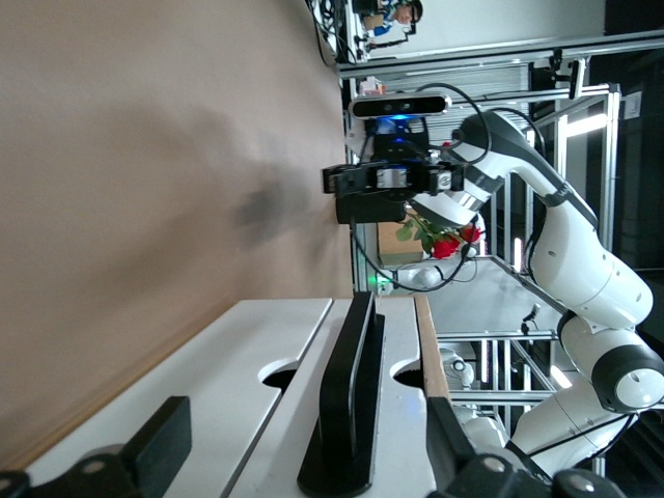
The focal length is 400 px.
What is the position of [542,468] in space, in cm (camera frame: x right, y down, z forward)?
(36.9, 38.4, 71.1)

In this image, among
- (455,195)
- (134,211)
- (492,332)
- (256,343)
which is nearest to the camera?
(134,211)

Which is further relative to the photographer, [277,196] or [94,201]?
[277,196]

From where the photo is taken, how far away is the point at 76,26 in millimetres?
251

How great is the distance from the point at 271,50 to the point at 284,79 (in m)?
0.073

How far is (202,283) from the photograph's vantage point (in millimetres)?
394

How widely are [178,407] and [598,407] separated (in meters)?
0.726

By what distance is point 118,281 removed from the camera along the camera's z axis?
27.7 centimetres

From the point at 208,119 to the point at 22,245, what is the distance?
10.07 inches

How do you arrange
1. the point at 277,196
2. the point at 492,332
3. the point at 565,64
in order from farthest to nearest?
the point at 492,332 → the point at 565,64 → the point at 277,196

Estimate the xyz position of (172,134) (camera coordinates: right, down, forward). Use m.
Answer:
(-0.143, -0.105, 0.353)

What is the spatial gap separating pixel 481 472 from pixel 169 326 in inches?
11.51

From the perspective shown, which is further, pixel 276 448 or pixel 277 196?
pixel 277 196

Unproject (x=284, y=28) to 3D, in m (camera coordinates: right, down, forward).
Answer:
(-0.093, -0.415, 0.736)

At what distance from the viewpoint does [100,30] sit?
0.889 feet

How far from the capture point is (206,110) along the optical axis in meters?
0.420

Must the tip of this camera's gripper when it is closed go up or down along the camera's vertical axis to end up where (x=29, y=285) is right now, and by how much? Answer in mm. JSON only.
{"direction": "up", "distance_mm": 45}

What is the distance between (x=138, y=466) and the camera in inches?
4.47

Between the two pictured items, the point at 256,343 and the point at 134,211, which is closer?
the point at 134,211

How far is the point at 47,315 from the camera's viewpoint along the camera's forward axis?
21.9 centimetres

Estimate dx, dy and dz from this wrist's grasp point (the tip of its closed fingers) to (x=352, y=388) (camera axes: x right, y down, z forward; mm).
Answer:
(18, -2, 14)

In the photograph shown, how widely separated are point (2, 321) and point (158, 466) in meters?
0.134

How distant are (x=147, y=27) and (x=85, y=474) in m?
0.340

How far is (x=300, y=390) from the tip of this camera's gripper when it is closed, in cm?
8.9

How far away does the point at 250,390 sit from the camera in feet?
0.832

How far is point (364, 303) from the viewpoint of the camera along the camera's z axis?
281mm

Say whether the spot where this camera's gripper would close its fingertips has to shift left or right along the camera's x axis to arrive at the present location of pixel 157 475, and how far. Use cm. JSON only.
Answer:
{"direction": "left", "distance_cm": 4.4}
